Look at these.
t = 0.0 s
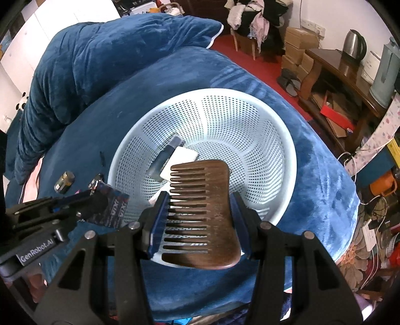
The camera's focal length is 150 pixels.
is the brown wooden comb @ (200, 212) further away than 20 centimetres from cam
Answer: Nope
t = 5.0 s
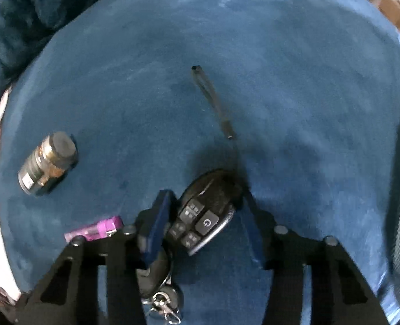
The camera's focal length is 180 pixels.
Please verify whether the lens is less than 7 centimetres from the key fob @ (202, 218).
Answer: Nope
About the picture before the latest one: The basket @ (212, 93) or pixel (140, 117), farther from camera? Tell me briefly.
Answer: Pixel (140, 117) is deeper.
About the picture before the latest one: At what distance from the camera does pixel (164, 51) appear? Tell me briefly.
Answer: About 55.9 centimetres from the camera.
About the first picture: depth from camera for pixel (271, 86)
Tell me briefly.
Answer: Approximately 103.9 centimetres.
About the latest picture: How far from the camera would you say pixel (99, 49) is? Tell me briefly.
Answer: 19.0 centimetres.
